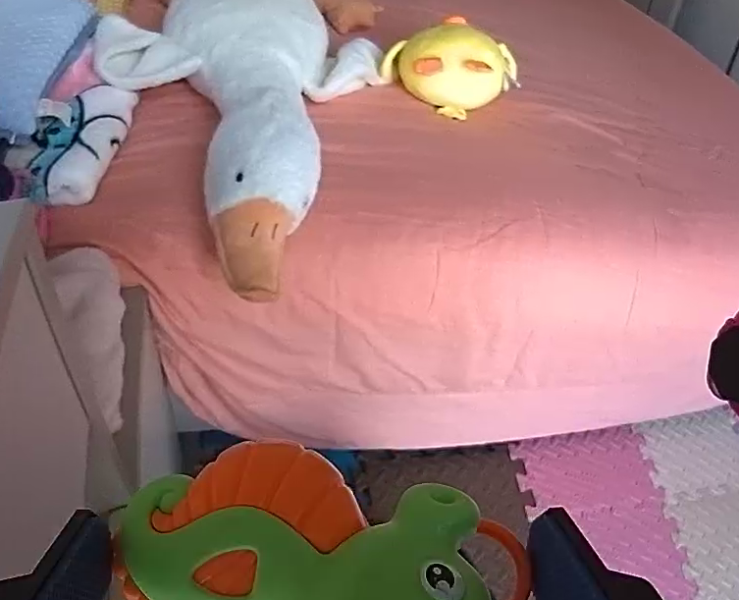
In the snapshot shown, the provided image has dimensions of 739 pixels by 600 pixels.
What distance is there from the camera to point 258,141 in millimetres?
654

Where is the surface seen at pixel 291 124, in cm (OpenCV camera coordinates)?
(-8.7, -20.6, 68.2)

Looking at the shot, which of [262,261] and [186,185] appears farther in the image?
[186,185]

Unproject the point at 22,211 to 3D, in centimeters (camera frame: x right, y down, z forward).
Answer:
(-16.5, -4.7, 25.5)

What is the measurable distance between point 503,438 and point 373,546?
0.964m

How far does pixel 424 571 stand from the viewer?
0.092 meters

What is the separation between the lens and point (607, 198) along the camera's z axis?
2.785ft

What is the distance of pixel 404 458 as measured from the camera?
1014mm

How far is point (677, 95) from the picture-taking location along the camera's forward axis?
1193 mm

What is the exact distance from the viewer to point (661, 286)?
2.720 ft

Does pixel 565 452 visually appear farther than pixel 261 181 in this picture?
Yes

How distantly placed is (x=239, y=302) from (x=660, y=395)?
2.526ft

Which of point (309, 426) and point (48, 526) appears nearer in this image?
point (48, 526)

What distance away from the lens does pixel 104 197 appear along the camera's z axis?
678mm

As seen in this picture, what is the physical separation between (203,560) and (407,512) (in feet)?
0.123

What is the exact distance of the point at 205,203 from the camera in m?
0.690

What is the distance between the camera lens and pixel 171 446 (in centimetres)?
76.1

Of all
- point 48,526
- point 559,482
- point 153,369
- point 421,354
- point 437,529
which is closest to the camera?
point 437,529

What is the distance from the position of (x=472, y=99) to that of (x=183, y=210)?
52.0 cm

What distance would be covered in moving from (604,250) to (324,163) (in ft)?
1.308

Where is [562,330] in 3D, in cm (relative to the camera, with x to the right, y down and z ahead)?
(27.7, 3.9, 83.9)

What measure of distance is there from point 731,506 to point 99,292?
1.168 metres

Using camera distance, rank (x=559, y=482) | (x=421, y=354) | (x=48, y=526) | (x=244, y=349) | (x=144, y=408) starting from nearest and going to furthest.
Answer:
(x=48, y=526), (x=144, y=408), (x=244, y=349), (x=421, y=354), (x=559, y=482)
